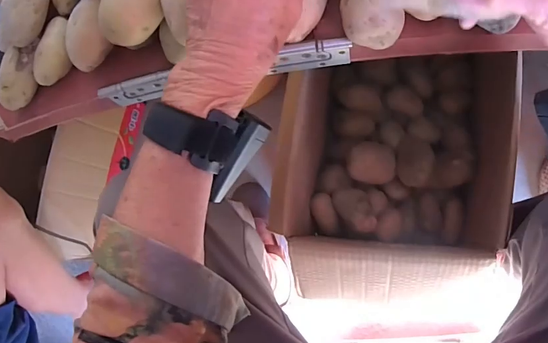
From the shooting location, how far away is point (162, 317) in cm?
23.8

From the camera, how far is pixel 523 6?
0.170m

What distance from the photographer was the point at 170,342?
0.238m

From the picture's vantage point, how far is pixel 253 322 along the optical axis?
31.2 centimetres

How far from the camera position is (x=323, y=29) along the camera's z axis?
1.109 ft

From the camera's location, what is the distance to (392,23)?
29.1 centimetres

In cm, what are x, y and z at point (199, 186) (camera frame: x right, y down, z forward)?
(-4.7, 0.8, 25.1)

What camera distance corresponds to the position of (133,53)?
37.2 cm

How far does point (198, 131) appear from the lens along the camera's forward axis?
234 mm

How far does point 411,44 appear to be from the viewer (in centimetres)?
34.0
